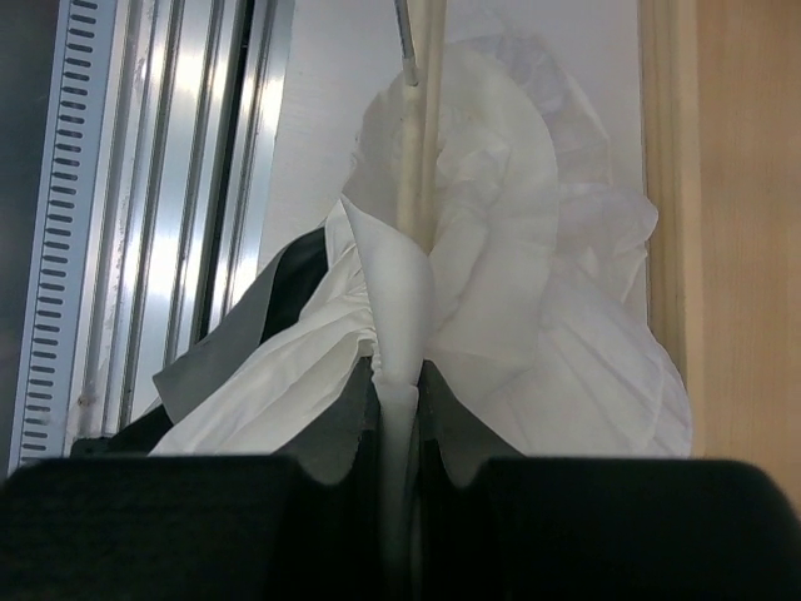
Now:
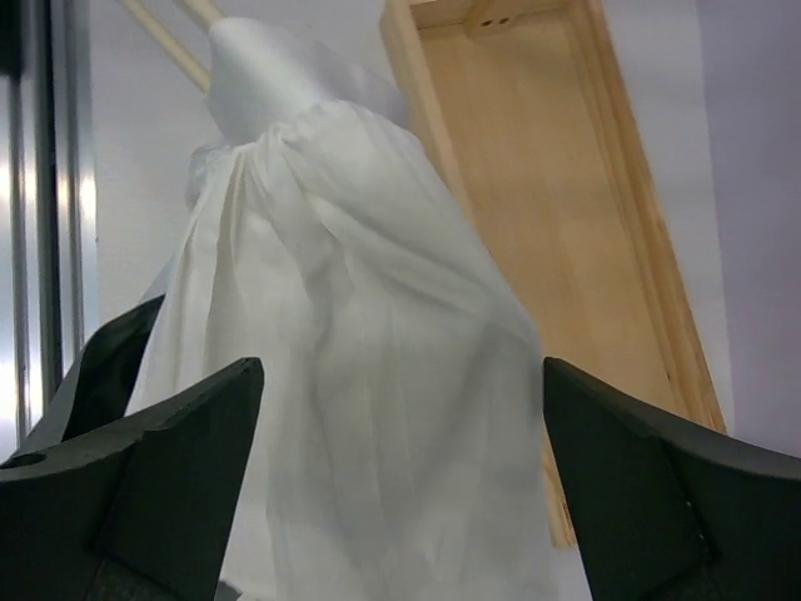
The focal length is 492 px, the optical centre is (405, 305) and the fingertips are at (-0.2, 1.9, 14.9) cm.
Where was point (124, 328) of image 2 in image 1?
[308, 247]
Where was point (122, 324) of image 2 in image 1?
[306, 243]
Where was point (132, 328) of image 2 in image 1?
[315, 249]
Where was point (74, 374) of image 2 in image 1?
[266, 286]
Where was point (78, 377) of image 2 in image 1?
[271, 289]
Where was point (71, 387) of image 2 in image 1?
[261, 298]
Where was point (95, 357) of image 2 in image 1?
[283, 271]
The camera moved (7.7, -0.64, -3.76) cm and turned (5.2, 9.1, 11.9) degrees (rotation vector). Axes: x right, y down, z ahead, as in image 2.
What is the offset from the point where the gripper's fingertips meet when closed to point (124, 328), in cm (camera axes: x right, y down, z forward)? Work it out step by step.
In image 1: (308, 247)
Lens distortion: small
Corrected for the turn = (308, 247) rotated by (-5.2, -9.1, -11.9) degrees = (219, 320)
Parallax in x = 219 − 124 = 95 px
Pixels from centre = 219 − 405 = -186 px
Depth = (focal length × move right − pixels from centre × move ahead) / parallax = (492 × 7.7 − (-186) × (-3.76)) / 95 = (3788.4 − 699.36) / 95 = 3089.04 / 95 = 32.5 cm
Right of the camera ≈ -18.8 cm
Down from the camera ≈ 1.5 cm
Offset = (right, down, depth) − fingertips = (-18.8, 1.5, 32.5) − (-0.2, 1.9, 14.9) = (-18.6, -0.4, 17.6) cm
Between the fingers? no
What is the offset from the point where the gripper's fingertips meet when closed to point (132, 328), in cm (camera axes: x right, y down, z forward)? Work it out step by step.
In image 1: (315, 249)
Lens distortion: small
Corrected for the turn = (315, 249) rotated by (-5.2, -9.1, -11.9) degrees = (227, 321)
Parallax in x = 227 − 132 = 95 px
Pixels from centre = 227 − 405 = -178 px
Depth = (focal length × move right − pixels from centre × move ahead) / parallax = (492 × 7.7 − (-178) × (-3.76)) / 95 = (3788.4 − 669.28) / 95 = 3119.12 / 95 = 32.8 cm
Right of the camera ≈ -18.4 cm
Down from the camera ≈ 1.5 cm
Offset = (right, down, depth) − fingertips = (-18.4, 1.5, 32.8) − (-0.2, 1.9, 14.9) = (-18.2, -0.4, 17.9) cm
Between the fingers? no
